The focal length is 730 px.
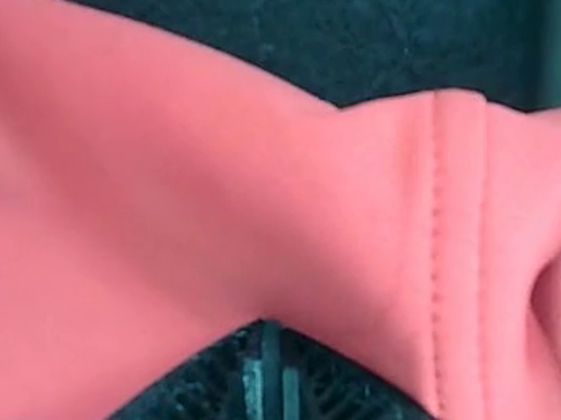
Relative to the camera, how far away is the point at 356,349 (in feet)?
0.39

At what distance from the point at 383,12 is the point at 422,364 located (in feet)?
0.20

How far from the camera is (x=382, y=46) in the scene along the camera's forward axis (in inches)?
5.06

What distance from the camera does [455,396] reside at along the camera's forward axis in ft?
0.36

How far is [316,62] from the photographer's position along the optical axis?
0.13m

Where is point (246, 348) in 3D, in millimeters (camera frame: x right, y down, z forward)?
(-6, 23, 121)

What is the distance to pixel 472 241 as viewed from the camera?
10.9 centimetres

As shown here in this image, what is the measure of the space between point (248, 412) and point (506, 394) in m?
0.04

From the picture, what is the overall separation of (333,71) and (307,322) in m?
0.04

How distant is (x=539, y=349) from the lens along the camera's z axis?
115mm

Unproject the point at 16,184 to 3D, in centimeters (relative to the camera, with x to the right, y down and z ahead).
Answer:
(-4.5, -0.4, 13.0)

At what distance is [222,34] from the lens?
0.13 metres

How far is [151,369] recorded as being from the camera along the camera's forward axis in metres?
0.13

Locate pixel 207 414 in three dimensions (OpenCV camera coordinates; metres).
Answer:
(-0.010, 0.029, 0.105)

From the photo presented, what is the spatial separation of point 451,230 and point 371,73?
35 mm

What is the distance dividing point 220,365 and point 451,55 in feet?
0.22

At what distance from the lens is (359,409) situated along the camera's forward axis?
10.5cm
